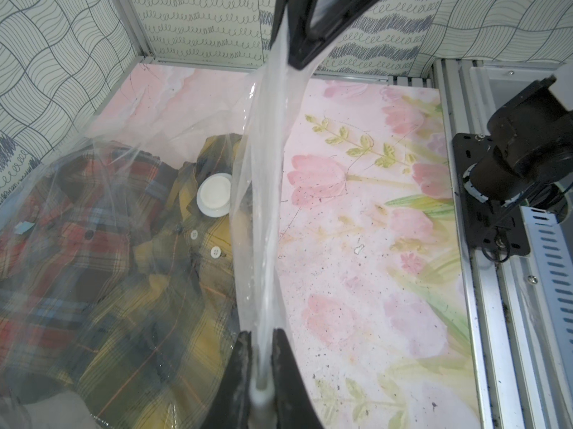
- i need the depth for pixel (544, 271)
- Close to 35.2 cm.
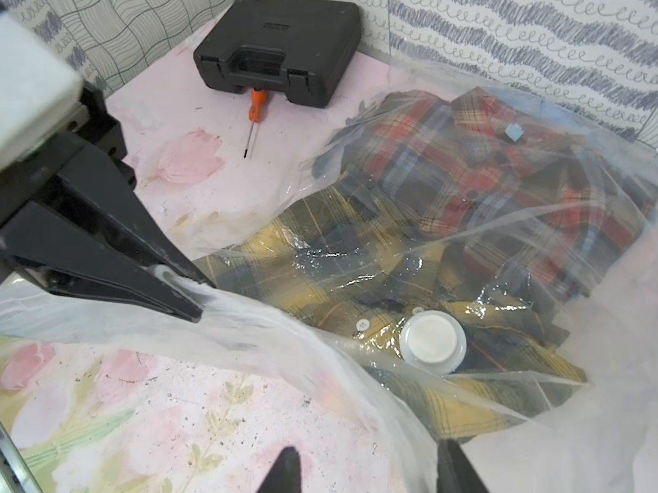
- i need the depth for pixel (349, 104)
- Close to 61.7 cm.
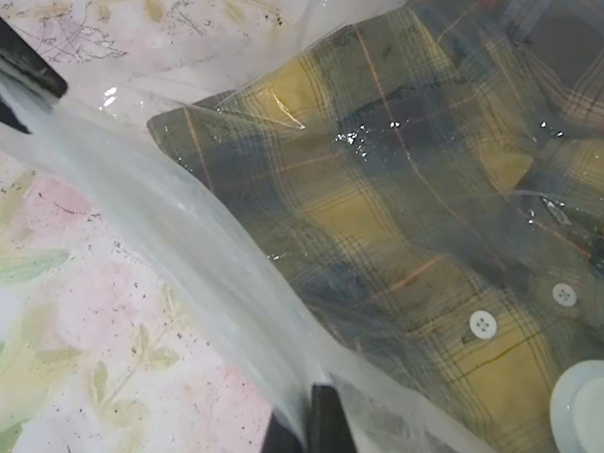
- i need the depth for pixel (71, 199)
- Close to 41.3 cm.
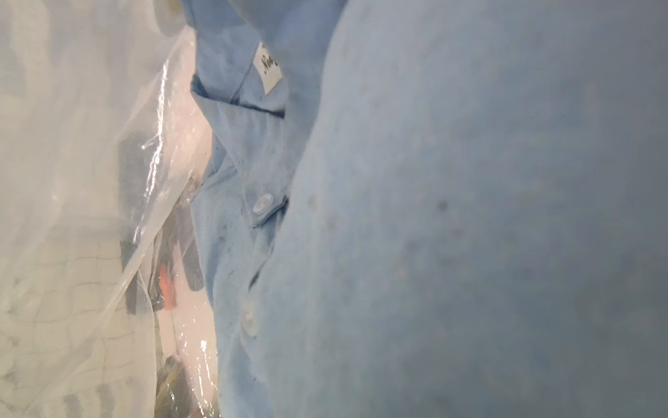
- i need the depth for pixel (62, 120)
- Close to 46.6 cm.
